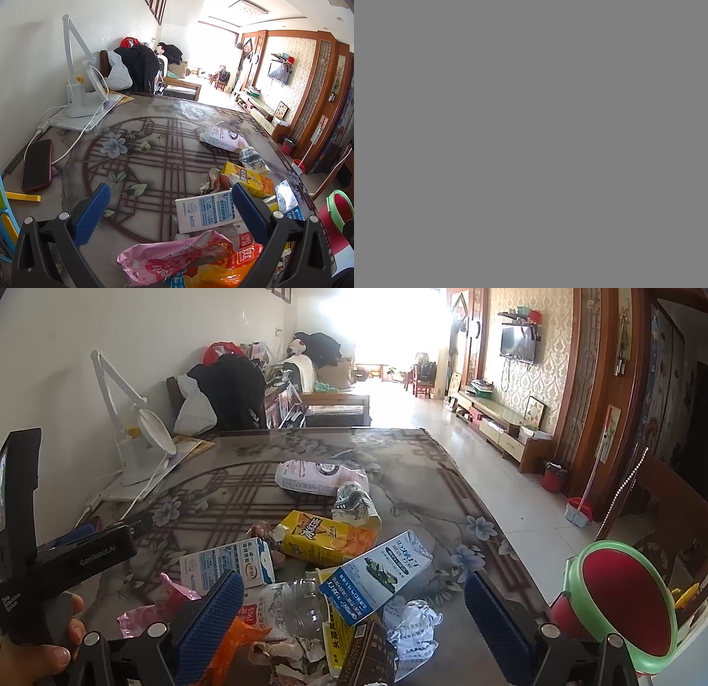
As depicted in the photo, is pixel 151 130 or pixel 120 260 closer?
pixel 120 260

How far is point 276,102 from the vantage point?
2669 millimetres

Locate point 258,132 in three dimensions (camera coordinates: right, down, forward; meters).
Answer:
(0.365, -0.050, 0.596)

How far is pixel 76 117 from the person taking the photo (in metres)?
0.404

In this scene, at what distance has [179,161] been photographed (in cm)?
35.1

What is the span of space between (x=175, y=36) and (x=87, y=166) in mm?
3728

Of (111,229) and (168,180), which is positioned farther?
(168,180)

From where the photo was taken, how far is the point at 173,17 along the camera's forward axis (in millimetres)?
2490

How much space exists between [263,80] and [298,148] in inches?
83.54

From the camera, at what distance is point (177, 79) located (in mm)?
1978

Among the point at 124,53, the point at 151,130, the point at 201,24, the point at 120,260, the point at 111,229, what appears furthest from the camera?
the point at 201,24

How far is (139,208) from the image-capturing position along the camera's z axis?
0.761 ft

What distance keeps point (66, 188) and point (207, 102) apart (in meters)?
3.224

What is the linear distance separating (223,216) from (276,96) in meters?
3.472

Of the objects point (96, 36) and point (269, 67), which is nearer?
point (96, 36)

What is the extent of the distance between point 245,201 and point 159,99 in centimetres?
63.6

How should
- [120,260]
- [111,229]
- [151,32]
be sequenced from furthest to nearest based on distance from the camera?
1. [151,32]
2. [111,229]
3. [120,260]

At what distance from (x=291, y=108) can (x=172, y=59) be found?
271.0 centimetres

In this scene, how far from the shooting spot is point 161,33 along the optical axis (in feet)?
9.050

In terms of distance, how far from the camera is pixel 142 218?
217 millimetres

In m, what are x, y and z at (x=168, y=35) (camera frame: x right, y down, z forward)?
(-0.162, -2.575, 2.847)

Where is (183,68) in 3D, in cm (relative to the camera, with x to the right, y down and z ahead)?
(16.3, -174.2, 313.2)

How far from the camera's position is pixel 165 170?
0.318 meters
